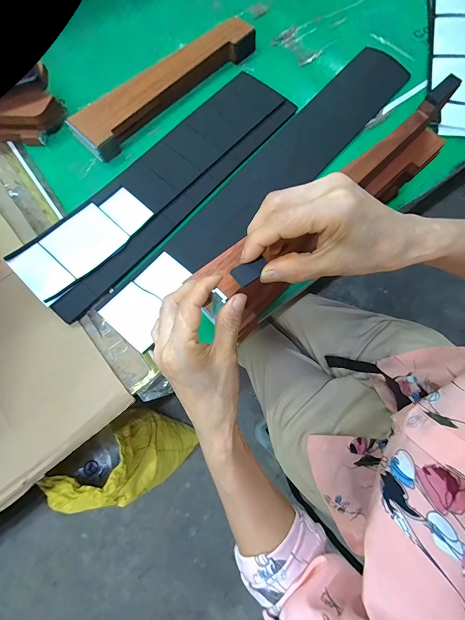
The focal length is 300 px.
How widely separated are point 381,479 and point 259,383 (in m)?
0.354

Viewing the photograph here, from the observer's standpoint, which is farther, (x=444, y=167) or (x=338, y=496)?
(x=444, y=167)

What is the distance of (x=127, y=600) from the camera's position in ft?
2.954

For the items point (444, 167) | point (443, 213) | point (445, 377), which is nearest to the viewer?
point (445, 377)

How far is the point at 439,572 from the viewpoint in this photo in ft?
0.535

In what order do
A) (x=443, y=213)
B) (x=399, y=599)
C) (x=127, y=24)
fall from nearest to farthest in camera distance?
(x=399, y=599)
(x=127, y=24)
(x=443, y=213)

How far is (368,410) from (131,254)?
415mm

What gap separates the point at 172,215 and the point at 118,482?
513 millimetres

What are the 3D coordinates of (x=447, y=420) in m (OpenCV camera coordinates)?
(0.149, 0.076, 0.205)

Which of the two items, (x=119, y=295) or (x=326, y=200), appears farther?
(x=119, y=295)

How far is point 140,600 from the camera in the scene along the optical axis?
90.1cm

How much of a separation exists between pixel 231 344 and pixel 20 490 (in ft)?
1.140

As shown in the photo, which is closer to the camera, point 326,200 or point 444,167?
point 326,200

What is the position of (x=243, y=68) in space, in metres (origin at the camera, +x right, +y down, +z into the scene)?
(0.020, -0.432, 0.530)

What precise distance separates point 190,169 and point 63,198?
0.683 ft

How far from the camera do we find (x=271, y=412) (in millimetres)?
520

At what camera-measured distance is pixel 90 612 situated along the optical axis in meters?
0.887

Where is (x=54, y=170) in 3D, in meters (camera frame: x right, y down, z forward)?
(-0.292, -0.228, 0.485)

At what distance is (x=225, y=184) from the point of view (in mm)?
451

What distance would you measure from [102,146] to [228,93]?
227 mm

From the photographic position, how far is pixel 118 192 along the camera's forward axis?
45.6cm

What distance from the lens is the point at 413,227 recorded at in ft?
0.654

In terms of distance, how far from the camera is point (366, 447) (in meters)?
0.383
